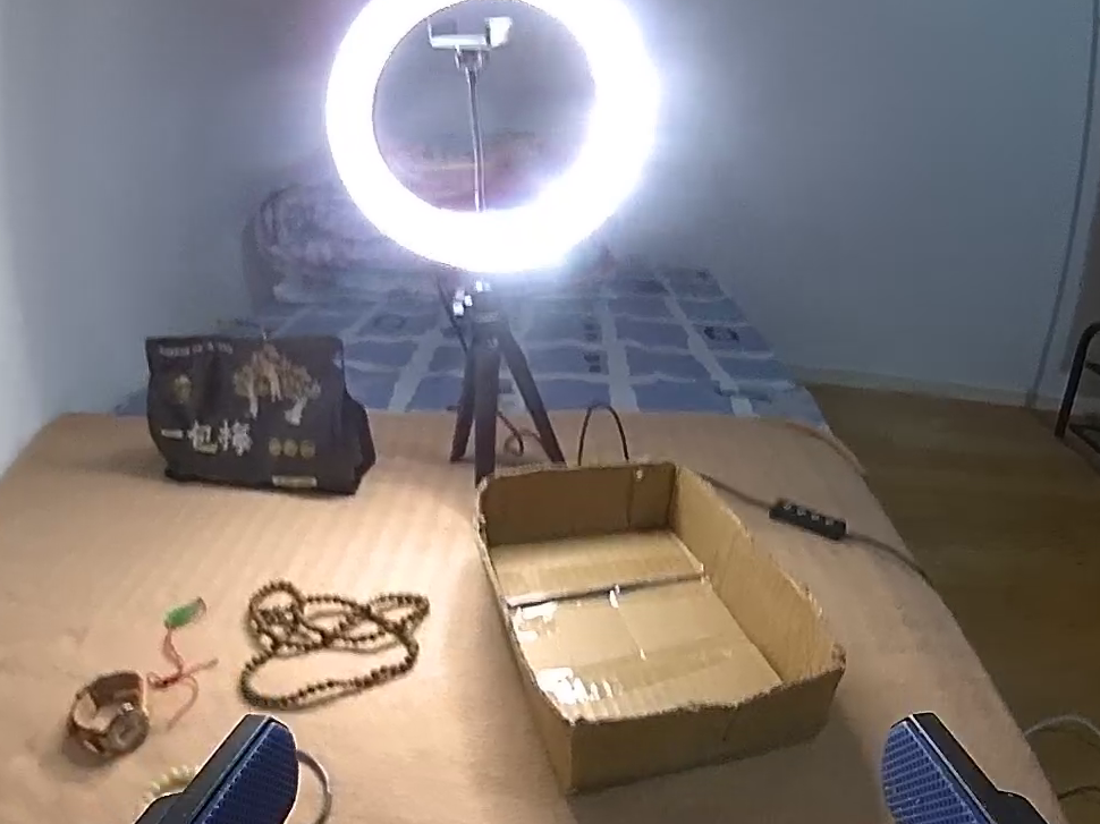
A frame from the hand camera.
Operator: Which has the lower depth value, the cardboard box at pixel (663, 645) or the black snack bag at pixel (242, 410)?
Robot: The cardboard box, it seems.
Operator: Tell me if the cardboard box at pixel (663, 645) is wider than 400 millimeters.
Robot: no
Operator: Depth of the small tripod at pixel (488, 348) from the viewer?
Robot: About 570 millimeters.
